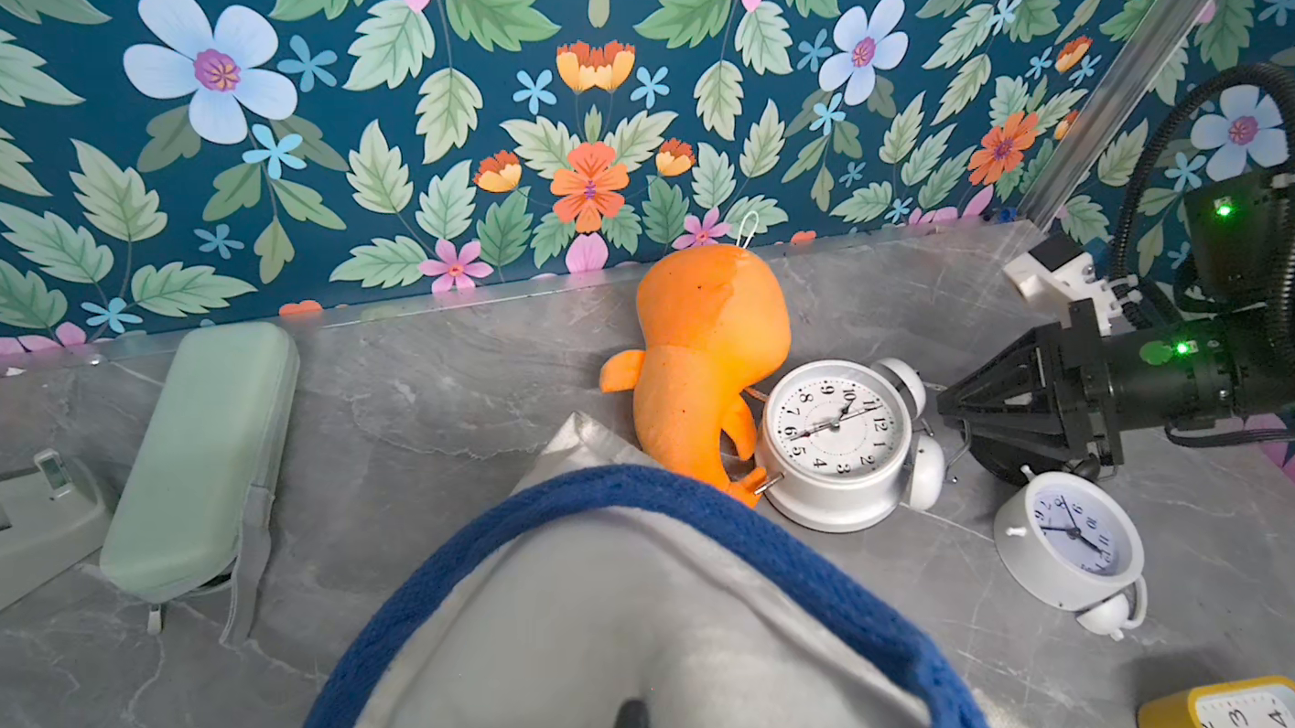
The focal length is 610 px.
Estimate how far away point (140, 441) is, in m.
0.420
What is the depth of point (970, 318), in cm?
64.1
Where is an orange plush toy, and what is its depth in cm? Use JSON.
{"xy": [710, 299], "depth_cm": 44.9}
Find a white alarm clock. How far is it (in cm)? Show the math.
Location: (844, 455)
Edge pixels: (760, 466), (913, 425)
Size in the image = √((913 - 760)² + (466 - 425)²) = 158 px
Real size ≈ 11.2 cm
Depth = focal length × real size / size in the image = 610 × 11.2 / 158 = 43.2 cm
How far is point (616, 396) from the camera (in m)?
0.504
